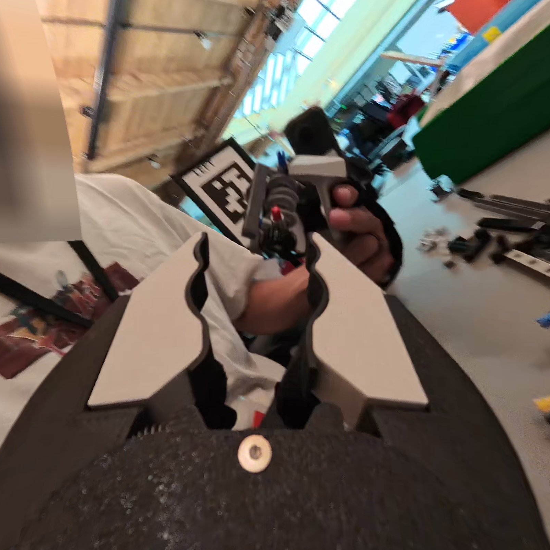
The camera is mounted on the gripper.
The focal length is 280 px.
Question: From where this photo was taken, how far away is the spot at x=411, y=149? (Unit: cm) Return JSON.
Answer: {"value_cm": 76.4}

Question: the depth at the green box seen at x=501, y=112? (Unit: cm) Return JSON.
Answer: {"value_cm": 34.9}

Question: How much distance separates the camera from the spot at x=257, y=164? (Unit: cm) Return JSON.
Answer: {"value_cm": 16.5}

